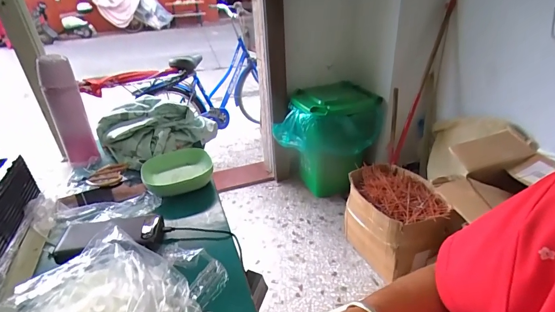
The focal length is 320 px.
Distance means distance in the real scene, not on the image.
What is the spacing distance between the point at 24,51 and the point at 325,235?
1326 millimetres

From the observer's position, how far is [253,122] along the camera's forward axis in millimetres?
2632

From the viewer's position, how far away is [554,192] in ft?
0.736

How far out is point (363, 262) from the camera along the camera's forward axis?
1.406 m

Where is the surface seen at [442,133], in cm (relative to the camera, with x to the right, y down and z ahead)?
(84.9, -11.4, 163.6)

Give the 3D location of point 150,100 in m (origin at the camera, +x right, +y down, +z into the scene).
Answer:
(-0.312, -0.136, 0.781)

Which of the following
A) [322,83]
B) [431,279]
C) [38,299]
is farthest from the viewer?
[322,83]

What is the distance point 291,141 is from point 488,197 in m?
0.879

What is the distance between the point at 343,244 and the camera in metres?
1.519

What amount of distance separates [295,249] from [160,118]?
0.949 meters

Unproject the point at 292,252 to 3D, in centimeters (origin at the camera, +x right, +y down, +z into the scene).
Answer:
(6.8, 44.5, 146.3)

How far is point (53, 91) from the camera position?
26.09 inches

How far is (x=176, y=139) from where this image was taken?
2.624 feet

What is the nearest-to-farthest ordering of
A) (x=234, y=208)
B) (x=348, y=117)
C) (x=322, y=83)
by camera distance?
(x=348, y=117), (x=234, y=208), (x=322, y=83)

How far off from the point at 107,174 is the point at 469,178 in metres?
1.072

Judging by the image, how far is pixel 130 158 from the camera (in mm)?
748

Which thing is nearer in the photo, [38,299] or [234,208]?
[38,299]

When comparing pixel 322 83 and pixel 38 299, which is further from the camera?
pixel 322 83

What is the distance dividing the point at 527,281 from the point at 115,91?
5.953ft

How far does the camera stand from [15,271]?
503 millimetres

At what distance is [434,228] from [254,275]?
86.6 centimetres

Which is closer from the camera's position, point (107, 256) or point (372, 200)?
point (107, 256)

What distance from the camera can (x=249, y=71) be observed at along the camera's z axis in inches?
94.17
